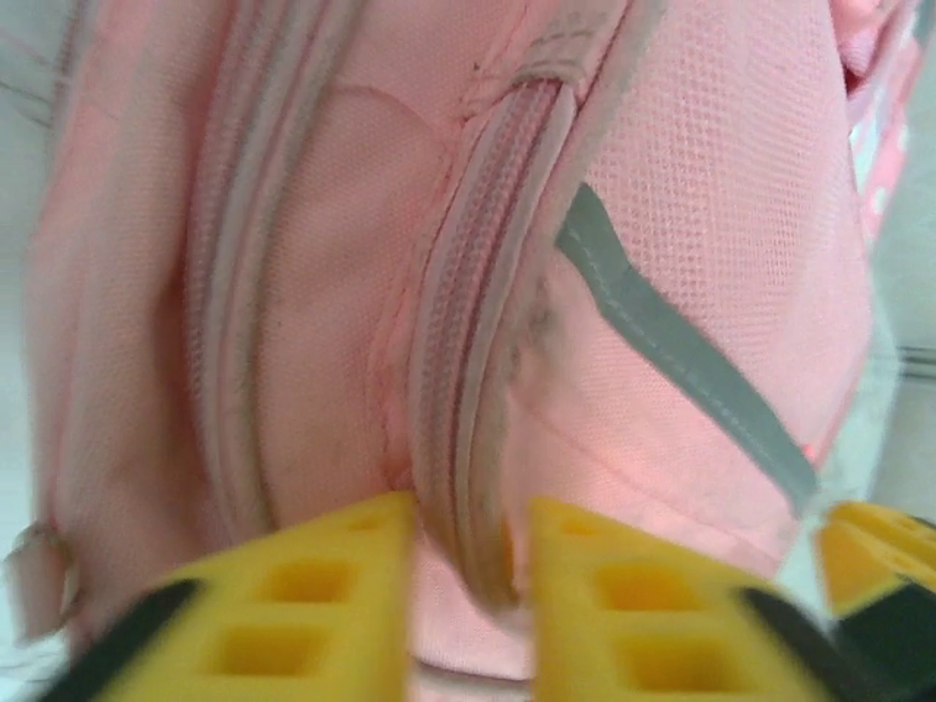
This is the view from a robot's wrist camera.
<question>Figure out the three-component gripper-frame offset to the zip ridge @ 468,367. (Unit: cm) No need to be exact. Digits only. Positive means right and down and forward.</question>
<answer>0, -3, 1</answer>
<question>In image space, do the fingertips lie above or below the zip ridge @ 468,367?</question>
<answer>below</answer>
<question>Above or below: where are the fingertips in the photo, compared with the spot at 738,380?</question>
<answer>below</answer>
